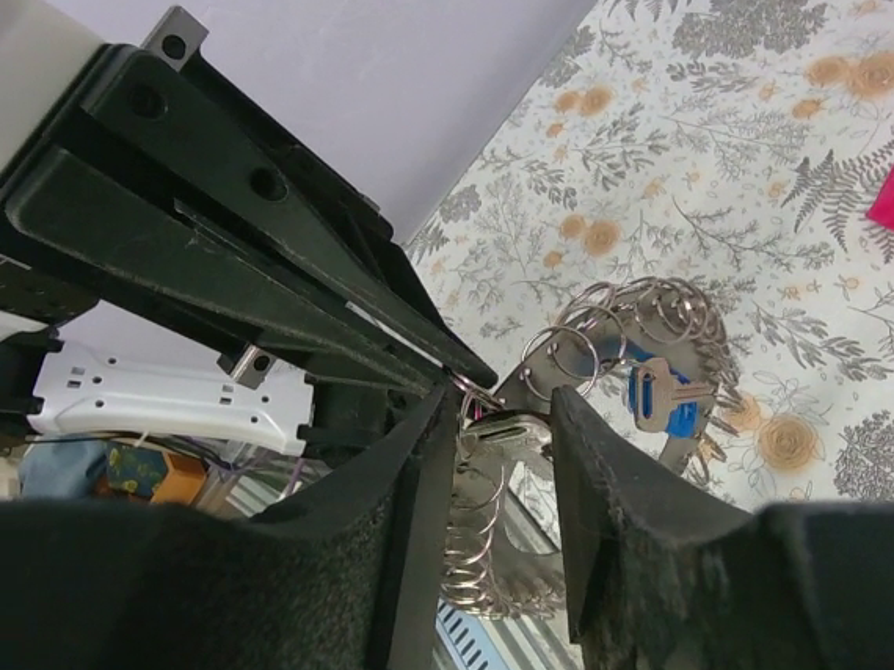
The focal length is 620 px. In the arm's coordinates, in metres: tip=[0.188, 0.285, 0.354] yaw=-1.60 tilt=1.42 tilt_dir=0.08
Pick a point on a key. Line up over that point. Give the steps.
Key: at (653, 377)
Where the gripper would land: (822, 561)
Gap right in the picture ≈ 0.011 m, ignoring height (the point only appears left of the landing spot because of the viewpoint)
Gap up in the picture ≈ 0.025 m
Picture right, in the arm's axes = (cos(yaw), sin(yaw)) = (cos(-1.60), sin(-1.60)) = (-0.029, -1.000)
Picture up, in the arm's axes = (-sin(yaw), cos(yaw)) = (1.000, -0.029)
Move = gap right * picture right + gap up * picture up = 0.011 * (-0.029, -1.000) + 0.025 * (1.000, -0.029) = (0.025, -0.012) m
New position = tip + move = (0.188, 0.285) + (0.025, -0.012) = (0.213, 0.273) m
Distance to move = sqrt(0.025^2 + (-0.012)^2) = 0.028 m
Lined up before moving (within 0.02 m)? 0.028 >= 0.02, so no
